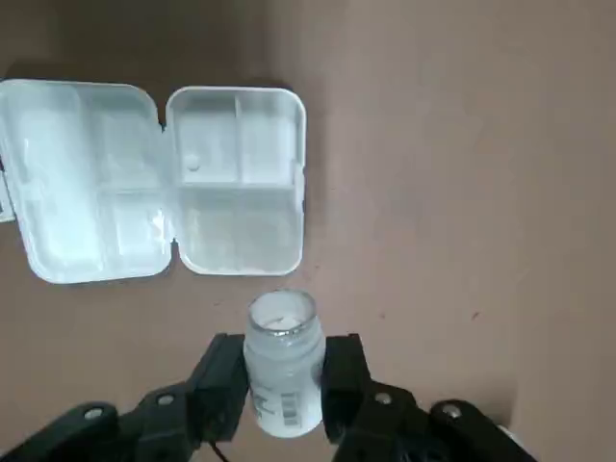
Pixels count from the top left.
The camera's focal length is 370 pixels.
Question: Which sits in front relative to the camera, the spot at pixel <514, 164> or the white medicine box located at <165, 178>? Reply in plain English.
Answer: The white medicine box located at <165, 178>.

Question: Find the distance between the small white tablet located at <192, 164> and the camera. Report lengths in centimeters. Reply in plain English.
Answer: I'd say 21.1 cm.

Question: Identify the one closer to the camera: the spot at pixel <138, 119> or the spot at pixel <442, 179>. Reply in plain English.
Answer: The spot at pixel <138, 119>, it seems.

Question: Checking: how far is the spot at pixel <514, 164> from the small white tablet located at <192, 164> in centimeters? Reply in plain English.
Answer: Roughly 21.2 cm.

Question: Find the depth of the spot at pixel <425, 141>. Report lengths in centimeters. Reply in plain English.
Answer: Roughly 24.0 cm.

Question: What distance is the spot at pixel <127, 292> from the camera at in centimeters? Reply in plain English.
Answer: Somewhere near 24.6 cm.

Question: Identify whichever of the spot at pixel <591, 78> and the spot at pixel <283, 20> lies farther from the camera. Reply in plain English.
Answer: The spot at pixel <591, 78>.

